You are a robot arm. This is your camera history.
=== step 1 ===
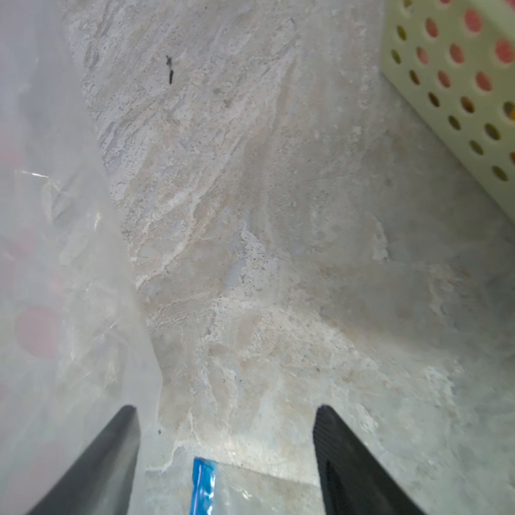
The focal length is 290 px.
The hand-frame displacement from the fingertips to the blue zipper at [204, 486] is 0.018 m to the left, 0.122 m down and 0.045 m forward.
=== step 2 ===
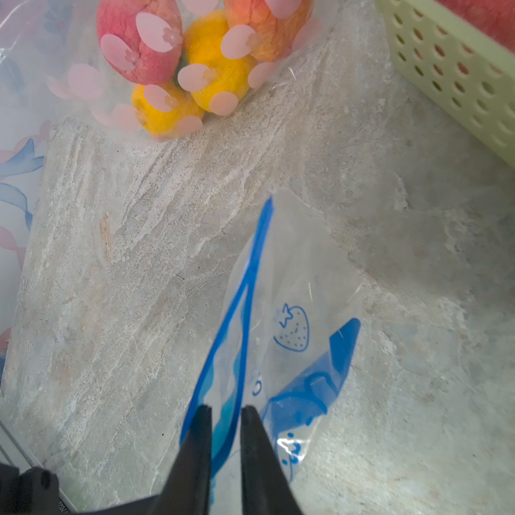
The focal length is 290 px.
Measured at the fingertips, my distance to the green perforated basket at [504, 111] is 0.173 m.
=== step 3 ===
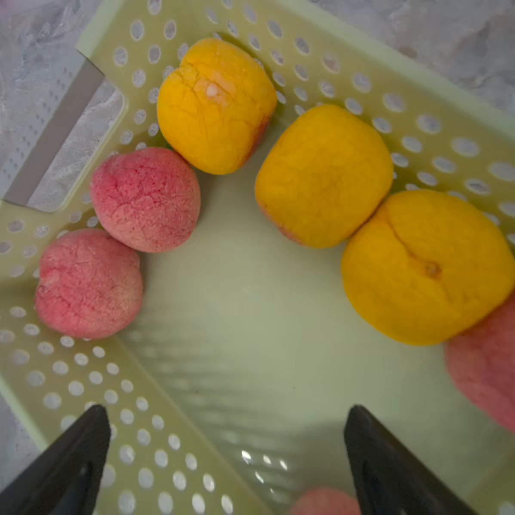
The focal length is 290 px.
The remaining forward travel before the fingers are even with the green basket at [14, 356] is 0.058 m.
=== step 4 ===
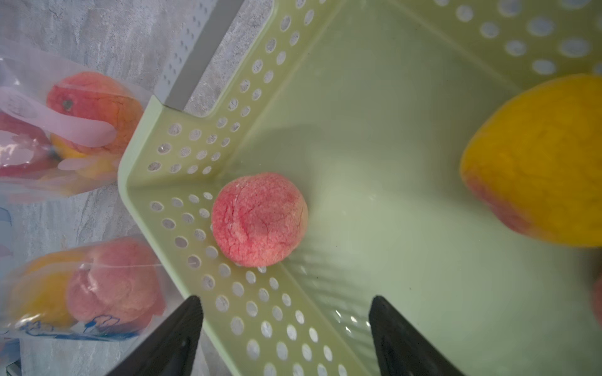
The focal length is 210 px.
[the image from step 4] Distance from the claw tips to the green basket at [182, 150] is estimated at 0.122 m.
